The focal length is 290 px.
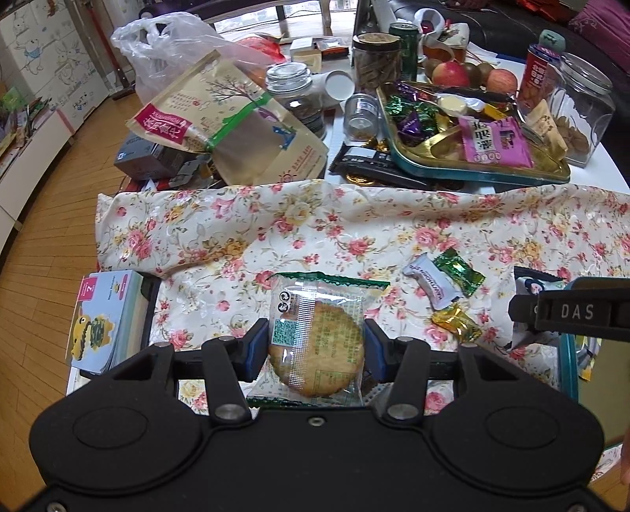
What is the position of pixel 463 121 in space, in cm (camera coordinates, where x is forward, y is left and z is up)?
(32.3, -19.1, 17.8)

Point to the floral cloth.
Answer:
(275, 220)

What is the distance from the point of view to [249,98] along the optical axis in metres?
0.340

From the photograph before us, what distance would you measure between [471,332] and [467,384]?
8.47 inches

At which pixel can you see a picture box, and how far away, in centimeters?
[103,321], 27.6 centimeters

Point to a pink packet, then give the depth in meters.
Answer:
(495,142), 0.311 meters

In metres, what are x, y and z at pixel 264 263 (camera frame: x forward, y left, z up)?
(0.337, 0.063, -0.008)

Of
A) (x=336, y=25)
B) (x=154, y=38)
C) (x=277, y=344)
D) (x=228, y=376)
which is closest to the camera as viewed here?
(x=228, y=376)

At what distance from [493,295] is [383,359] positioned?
24.5 centimetres

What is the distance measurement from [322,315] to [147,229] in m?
0.294

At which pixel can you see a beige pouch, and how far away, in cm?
(232, 126), 31.1 cm

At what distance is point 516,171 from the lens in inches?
12.18

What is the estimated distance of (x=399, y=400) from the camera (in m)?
0.064

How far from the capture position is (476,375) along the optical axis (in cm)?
7.1

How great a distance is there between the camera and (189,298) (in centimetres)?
32.1

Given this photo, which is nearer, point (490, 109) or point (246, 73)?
point (490, 109)

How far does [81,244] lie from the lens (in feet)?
2.863

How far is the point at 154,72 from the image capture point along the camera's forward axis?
286 millimetres

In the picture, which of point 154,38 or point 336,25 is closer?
point 154,38

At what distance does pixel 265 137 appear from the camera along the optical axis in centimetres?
32.8

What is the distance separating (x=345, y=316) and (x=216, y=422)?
88mm

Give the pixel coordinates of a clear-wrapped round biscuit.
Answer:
(318, 346)
